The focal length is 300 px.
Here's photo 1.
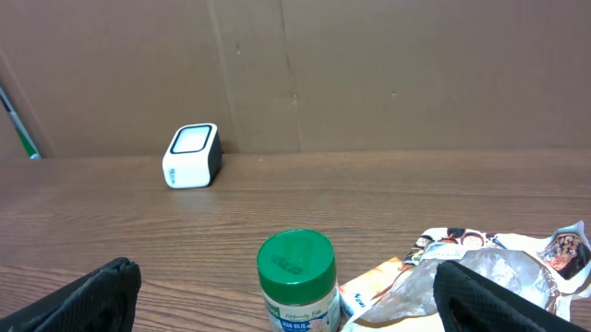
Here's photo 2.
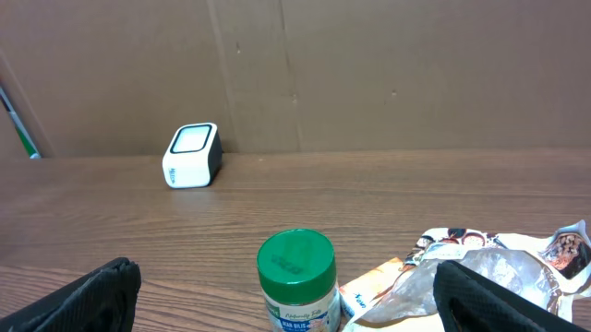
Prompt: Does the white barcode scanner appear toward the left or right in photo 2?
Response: Left

